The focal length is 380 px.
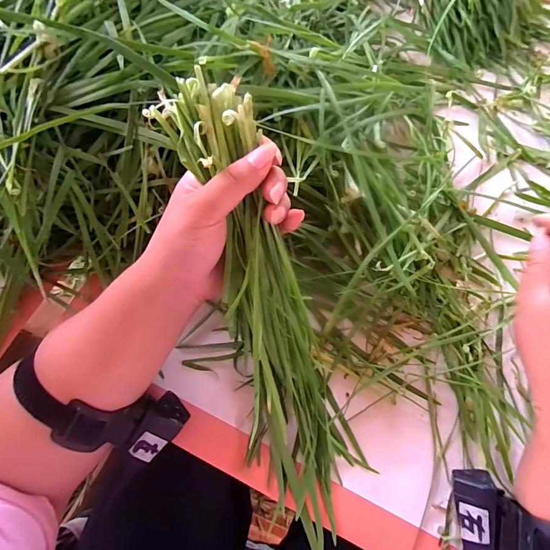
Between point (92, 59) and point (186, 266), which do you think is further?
point (92, 59)

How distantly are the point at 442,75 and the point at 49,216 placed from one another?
484mm

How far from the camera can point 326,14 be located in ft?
1.60

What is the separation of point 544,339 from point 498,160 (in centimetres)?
26.9

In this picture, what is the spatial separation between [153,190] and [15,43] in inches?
6.33

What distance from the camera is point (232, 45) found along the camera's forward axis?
35.1cm

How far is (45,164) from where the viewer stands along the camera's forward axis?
32.0 cm

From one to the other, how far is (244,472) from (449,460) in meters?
0.18

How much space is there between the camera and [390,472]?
320mm

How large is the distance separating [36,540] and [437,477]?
12.22 inches

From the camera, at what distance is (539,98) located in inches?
19.05

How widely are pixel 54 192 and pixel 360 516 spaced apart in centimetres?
36.4

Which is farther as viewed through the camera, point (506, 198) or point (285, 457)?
point (506, 198)

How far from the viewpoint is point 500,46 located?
1.623 feet

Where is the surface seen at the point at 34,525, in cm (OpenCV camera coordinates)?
(-17.0, 17.8, 27.2)

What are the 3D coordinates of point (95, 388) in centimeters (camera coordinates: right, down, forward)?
(-12.8, 8.1, 27.4)

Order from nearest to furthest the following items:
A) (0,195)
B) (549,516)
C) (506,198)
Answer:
(549,516) → (0,195) → (506,198)

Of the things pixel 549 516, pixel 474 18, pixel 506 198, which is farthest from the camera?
pixel 474 18

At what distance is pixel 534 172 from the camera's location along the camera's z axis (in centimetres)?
43.4

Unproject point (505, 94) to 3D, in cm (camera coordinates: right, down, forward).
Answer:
(29.5, -22.9, 47.4)

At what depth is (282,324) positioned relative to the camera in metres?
0.29

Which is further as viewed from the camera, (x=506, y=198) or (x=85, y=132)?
(x=506, y=198)

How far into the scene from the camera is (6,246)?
0.35 metres
